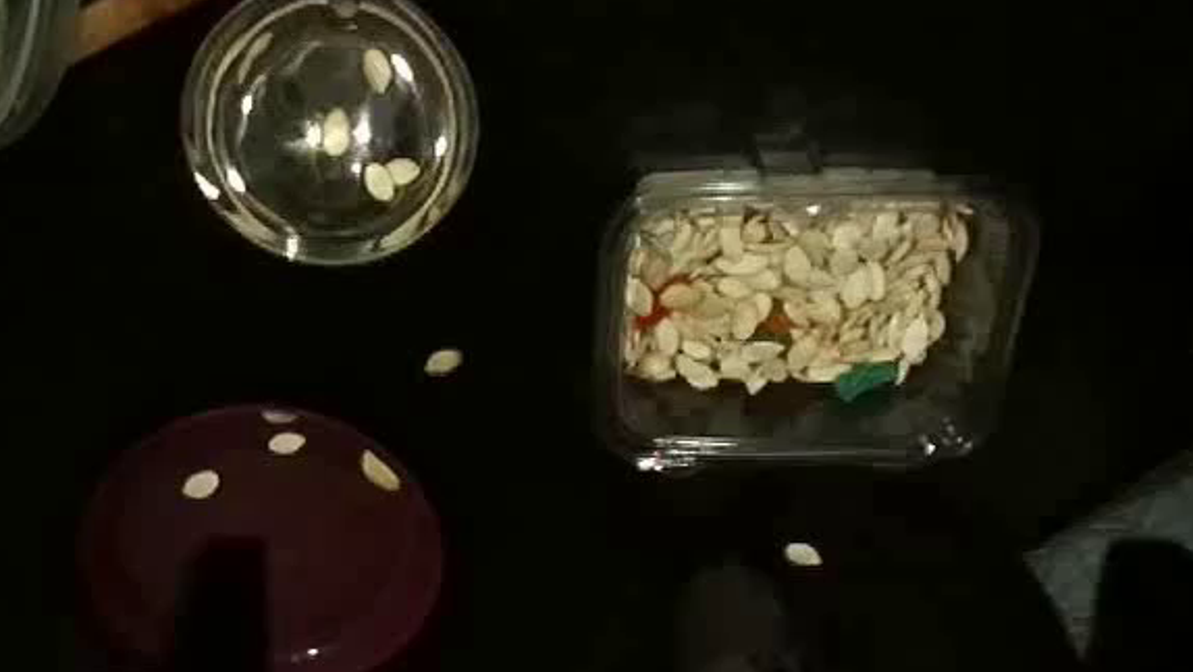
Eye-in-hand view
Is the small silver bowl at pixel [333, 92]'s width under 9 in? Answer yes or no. yes
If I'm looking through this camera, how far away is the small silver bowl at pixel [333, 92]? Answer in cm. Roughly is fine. 65 cm from the camera.
